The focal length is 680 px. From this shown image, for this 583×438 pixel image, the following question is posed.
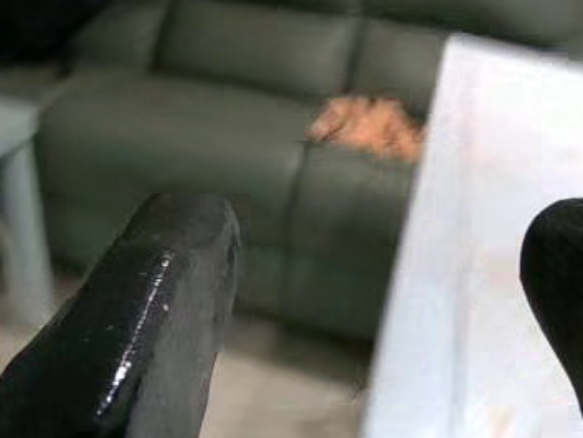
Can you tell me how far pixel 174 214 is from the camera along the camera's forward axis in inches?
3.53

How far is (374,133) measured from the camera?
131.5cm

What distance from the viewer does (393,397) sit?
0.880 feet

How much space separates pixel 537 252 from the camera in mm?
101

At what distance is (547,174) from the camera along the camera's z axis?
523mm

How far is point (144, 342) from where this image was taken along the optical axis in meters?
0.066

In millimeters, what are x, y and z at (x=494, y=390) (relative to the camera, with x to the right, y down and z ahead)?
(84, 71, 280)

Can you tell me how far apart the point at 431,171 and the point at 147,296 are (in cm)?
43.7

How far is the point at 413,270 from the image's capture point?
14.11 inches

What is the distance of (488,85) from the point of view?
739 millimetres

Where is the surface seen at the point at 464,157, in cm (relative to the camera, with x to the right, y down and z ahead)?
(13.7, -4.8, 52.7)

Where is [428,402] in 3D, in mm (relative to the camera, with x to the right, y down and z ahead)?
(54, 71, 268)

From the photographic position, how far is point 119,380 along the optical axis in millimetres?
62
